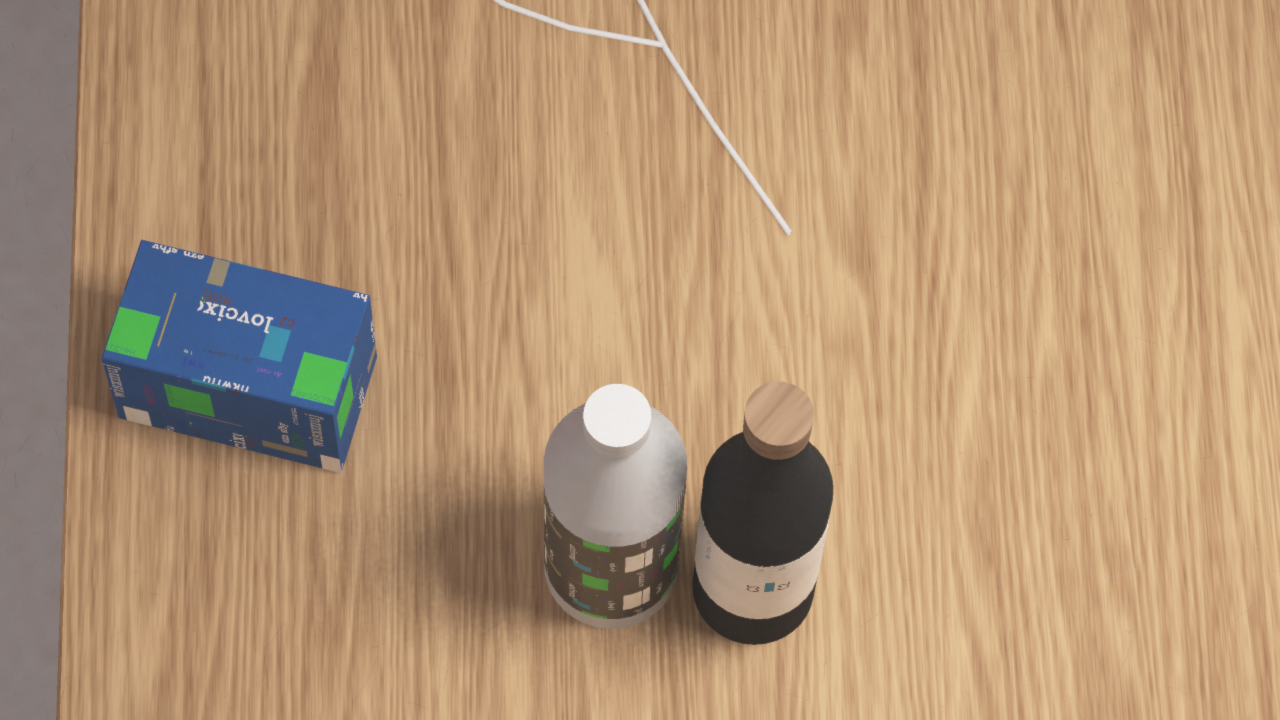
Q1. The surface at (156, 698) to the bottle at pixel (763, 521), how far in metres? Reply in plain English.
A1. Straight-line distance, the surface at (156, 698) to the bottle at pixel (763, 521): 0.33 m.

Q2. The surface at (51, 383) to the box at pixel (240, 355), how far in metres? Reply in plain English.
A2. Straight-line distance, the surface at (51, 383) to the box at pixel (240, 355): 0.98 m.

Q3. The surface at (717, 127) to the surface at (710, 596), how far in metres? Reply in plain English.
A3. Straight-line distance, the surface at (717, 127) to the surface at (710, 596): 0.27 m.

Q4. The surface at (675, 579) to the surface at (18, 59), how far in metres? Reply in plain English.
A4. Straight-line distance, the surface at (675, 579) to the surface at (18, 59): 1.18 m.

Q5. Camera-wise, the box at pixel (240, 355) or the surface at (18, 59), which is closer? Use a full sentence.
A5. Between the box at pixel (240, 355) and the surface at (18, 59), the one more in the foreground is the box at pixel (240, 355).

